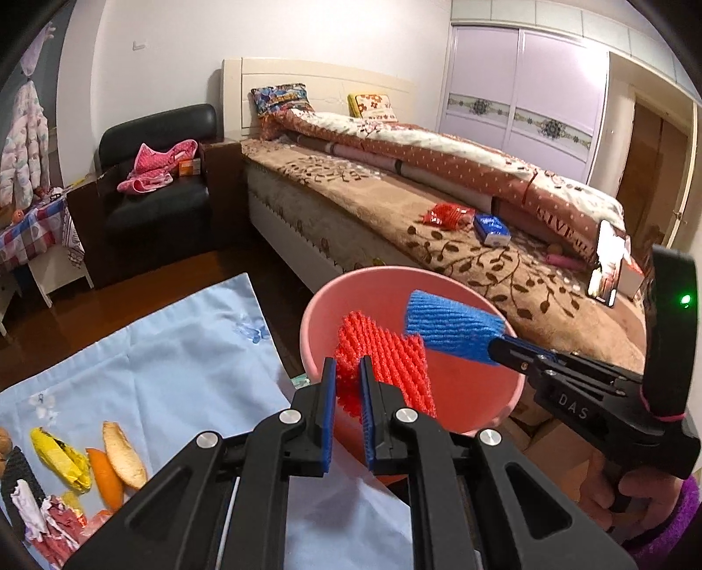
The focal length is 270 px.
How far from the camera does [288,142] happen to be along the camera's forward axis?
1.223 m

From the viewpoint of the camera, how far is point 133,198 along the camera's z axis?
3.127 ft

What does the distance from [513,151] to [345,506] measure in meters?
2.917

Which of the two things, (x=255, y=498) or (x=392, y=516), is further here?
(x=392, y=516)

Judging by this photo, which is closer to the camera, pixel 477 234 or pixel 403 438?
pixel 403 438

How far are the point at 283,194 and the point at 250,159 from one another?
14.39 inches

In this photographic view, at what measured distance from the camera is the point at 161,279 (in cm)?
106.7

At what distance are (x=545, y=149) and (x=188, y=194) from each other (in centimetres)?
278.7

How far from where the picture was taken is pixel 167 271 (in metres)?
1.117

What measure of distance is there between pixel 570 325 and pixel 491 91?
2866 mm

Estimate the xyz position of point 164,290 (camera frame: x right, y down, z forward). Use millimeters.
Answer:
(-834, -33, 1020)

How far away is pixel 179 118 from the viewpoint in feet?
3.731

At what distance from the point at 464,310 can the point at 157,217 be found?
4.281 feet

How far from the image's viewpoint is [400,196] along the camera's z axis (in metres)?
0.607

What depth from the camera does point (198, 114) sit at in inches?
47.81

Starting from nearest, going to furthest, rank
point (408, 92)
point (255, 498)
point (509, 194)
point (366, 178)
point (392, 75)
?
point (255, 498) < point (509, 194) < point (366, 178) < point (392, 75) < point (408, 92)

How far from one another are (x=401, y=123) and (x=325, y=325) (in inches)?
99.39

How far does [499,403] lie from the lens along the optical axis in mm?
207

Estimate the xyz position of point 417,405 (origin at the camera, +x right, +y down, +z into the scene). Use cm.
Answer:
(3.3, 5.3, 12.2)

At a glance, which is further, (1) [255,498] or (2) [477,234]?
(2) [477,234]

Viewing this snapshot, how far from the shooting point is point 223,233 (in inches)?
49.10

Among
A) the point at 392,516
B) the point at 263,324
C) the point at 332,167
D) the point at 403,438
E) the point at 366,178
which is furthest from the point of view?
the point at 332,167

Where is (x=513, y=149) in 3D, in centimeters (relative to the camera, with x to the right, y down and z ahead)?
(160.1, -145.1, 198.8)
